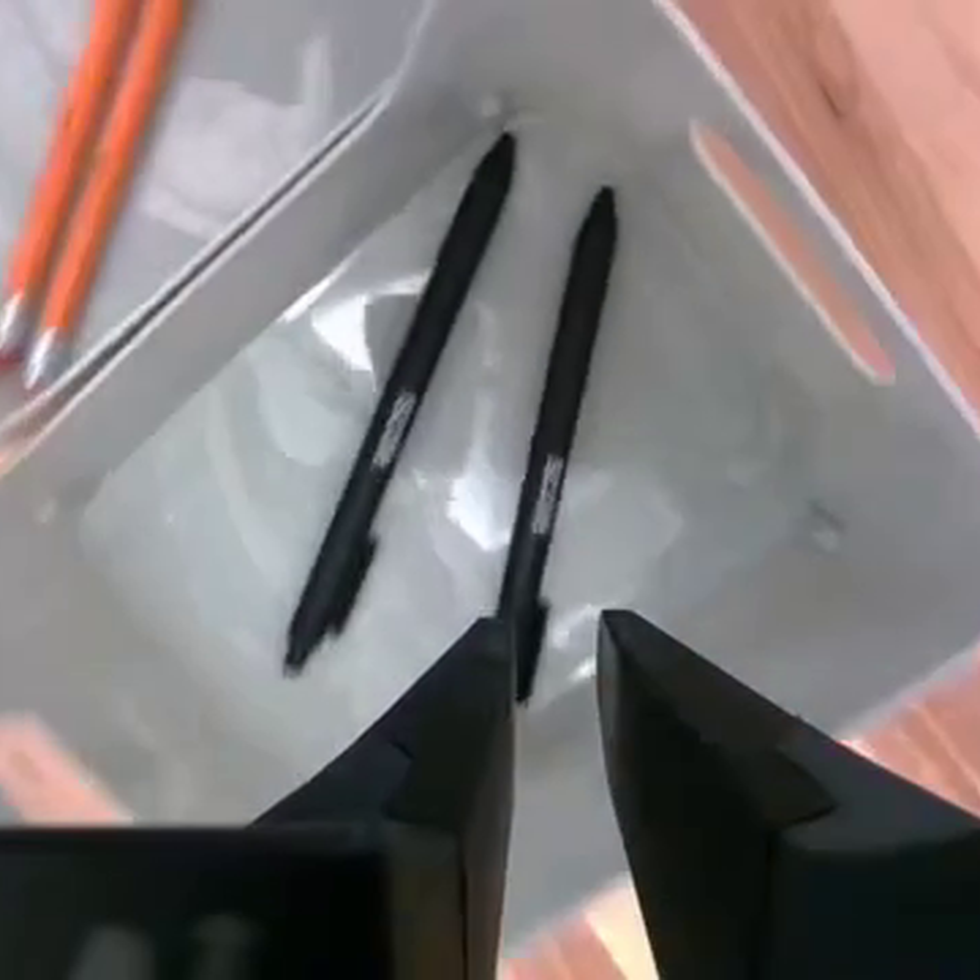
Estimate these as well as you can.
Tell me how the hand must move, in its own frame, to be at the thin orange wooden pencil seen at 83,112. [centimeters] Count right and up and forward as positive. [-10.3, 7.1, 13.1]
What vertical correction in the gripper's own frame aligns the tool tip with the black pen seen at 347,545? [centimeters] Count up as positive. -3.3
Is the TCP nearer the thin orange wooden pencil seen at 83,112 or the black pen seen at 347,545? black pen
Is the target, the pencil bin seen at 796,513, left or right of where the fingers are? right
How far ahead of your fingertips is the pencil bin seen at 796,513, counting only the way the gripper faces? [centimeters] 11.0
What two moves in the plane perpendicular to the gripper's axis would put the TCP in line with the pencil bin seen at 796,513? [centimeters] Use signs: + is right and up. [7.1, -2.3]
